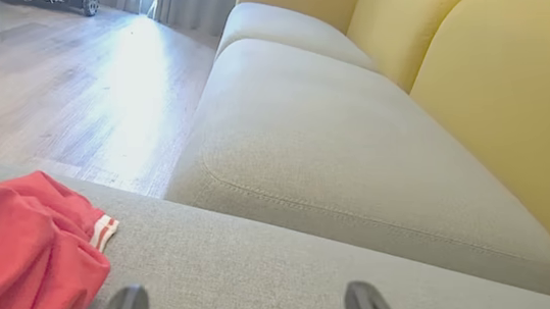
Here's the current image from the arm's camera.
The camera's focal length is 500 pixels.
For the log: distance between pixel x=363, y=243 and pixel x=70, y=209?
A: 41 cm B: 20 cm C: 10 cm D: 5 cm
A
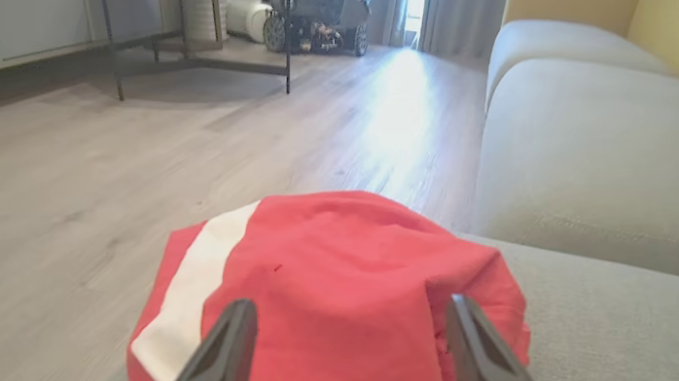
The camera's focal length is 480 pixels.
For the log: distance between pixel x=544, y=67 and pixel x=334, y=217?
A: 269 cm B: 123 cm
B
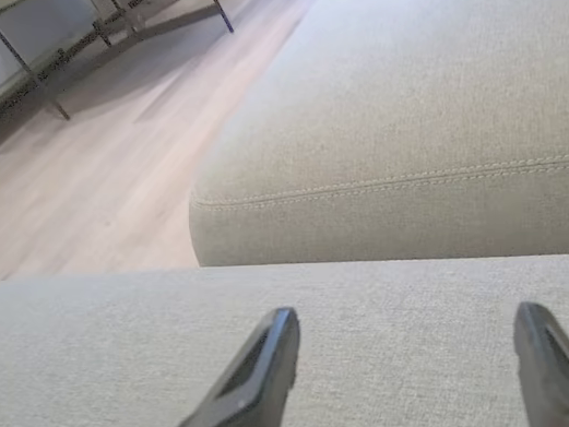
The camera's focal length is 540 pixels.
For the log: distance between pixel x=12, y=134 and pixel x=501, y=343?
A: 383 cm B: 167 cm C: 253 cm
C
